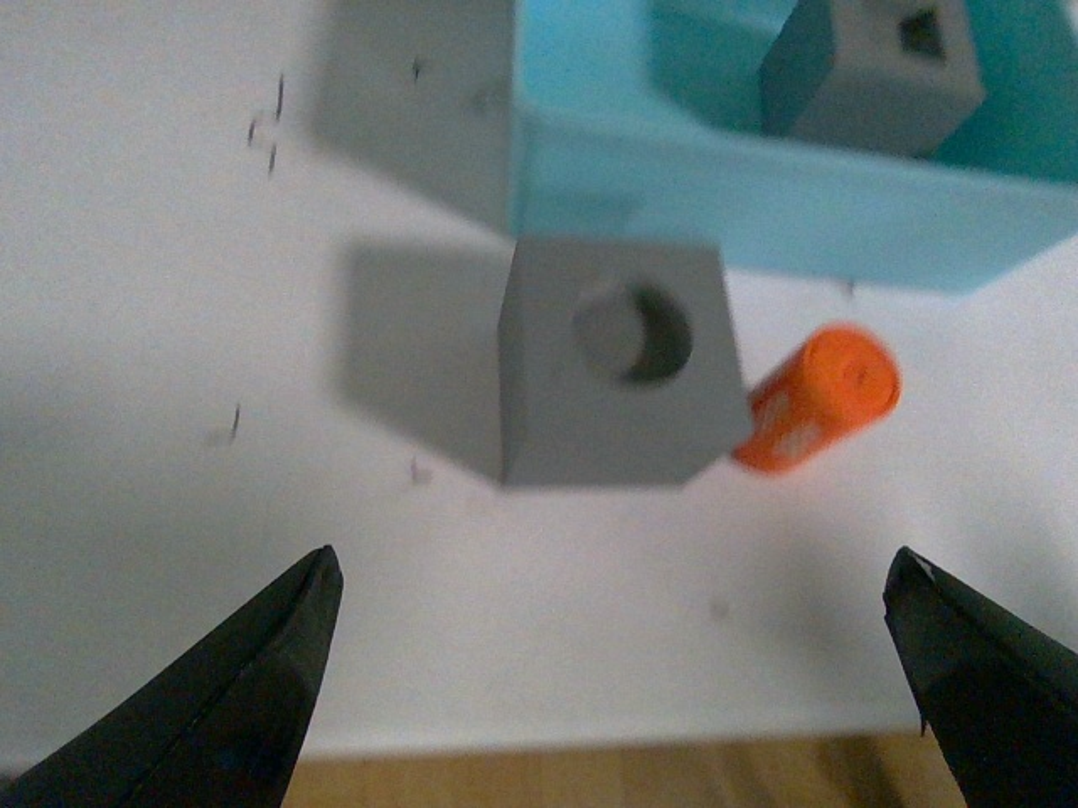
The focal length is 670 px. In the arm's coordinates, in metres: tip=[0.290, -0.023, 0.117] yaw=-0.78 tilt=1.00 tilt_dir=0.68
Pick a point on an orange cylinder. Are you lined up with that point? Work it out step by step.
Orange cylinder: at (839, 382)
Where the gripper would land if lowered straight down: (464, 677)
Offset right in the picture ≈ 0.140 m
Offset up in the picture ≈ 0.110 m
Picture right, in the arm's axes = (cos(yaw), sin(yaw)) = (cos(-0.78), sin(-0.78)) = (0.711, -0.703)
Picture up, in the arm's axes = (-sin(yaw), cos(yaw)) = (0.703, 0.711)
Move = offset right × picture right + offset up × picture up = 0.140 × (0.711, -0.703) + 0.110 × (0.703, 0.711) = (0.177, -0.020) m
New position = tip + move = (0.290, -0.023) + (0.177, -0.020) = (0.467, -0.043) m
Length of the move = √(0.177² + (-0.020)²) = 0.178 m
Lined up (within 0.02 m)? 0.178 ≥ 0.02, so no
